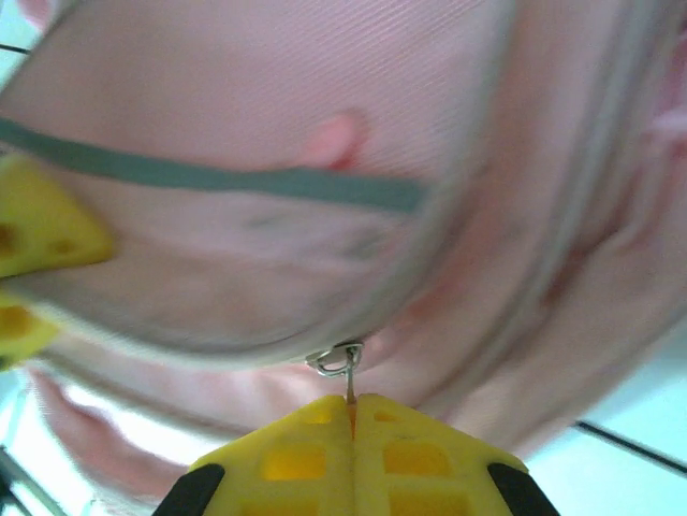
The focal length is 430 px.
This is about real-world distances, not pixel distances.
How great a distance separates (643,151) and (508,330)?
2.68 inches

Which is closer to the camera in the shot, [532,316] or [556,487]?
[532,316]

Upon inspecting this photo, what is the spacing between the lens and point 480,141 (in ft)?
0.424

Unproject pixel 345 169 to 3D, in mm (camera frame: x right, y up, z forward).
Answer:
(1, 30, 137)

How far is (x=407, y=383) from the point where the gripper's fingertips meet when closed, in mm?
43

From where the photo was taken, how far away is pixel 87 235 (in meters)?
0.124

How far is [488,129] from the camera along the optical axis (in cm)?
12.9

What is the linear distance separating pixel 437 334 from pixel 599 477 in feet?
0.315

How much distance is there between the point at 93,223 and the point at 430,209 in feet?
0.337

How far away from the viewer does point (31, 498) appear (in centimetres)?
30.3

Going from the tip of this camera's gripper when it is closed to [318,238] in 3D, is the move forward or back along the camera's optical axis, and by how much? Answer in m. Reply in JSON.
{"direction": "forward", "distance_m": 0.038}

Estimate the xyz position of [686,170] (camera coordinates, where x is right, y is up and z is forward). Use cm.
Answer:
(10.1, 2.7, 12.4)

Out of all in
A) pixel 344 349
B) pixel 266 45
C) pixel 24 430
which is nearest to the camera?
pixel 344 349

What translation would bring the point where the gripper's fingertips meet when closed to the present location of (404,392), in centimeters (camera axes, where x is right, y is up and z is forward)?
(1.7, -0.6, 3.9)

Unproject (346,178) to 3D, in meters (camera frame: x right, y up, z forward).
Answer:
(0.001, 0.027, 0.135)

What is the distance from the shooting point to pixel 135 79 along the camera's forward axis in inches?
6.23

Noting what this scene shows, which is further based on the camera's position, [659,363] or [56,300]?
[659,363]

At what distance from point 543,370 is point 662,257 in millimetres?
49

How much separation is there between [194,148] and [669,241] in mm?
157

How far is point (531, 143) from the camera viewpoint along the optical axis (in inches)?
5.15

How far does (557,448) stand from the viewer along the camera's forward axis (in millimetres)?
168

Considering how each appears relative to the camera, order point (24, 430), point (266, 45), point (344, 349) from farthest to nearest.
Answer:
1. point (24, 430)
2. point (266, 45)
3. point (344, 349)

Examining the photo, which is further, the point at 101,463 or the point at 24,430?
the point at 24,430

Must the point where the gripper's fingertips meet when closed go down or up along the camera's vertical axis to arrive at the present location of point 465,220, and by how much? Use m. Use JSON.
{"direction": "up", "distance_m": 0.047}

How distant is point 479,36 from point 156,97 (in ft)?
0.377

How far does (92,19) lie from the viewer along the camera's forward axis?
164mm

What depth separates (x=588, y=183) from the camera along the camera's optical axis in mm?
126
